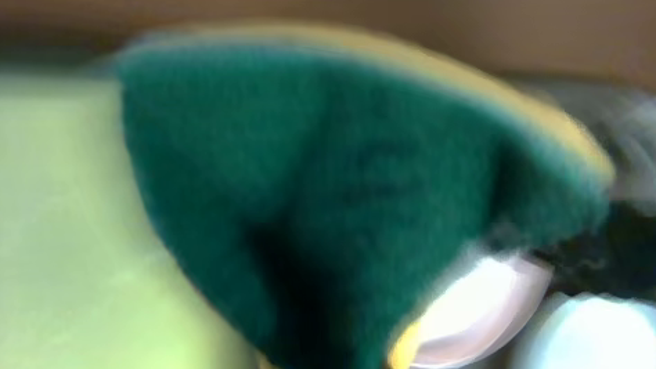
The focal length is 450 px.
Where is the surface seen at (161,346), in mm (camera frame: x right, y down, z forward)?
(-107, 104, 286)

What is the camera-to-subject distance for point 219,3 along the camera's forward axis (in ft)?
1.058

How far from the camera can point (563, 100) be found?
401mm

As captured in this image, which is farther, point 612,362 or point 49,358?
point 612,362

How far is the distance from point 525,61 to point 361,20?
15.6cm

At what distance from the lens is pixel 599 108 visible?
423mm

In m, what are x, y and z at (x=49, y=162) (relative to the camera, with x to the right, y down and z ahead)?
(-0.169, -0.013, 0.278)

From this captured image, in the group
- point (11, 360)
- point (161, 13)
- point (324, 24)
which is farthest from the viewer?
point (324, 24)

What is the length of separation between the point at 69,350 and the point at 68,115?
0.144 meters

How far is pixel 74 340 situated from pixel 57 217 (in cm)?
7.6

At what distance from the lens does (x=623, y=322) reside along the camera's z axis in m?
0.400

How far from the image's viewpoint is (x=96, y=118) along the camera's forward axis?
0.287 m

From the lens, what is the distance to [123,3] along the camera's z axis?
11.98 inches

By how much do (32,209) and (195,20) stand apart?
0.526 feet

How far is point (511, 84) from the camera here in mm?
388

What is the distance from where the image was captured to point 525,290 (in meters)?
0.372

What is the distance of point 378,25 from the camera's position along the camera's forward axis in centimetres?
35.7

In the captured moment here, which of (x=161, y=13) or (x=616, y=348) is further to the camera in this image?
(x=616, y=348)

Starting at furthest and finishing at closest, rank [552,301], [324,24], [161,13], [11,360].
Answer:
[552,301] → [324,24] → [161,13] → [11,360]

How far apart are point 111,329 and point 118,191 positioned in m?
0.086

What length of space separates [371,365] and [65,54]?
28.0 centimetres

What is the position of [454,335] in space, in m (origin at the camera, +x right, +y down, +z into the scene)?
(0.101, 0.121, 0.350)
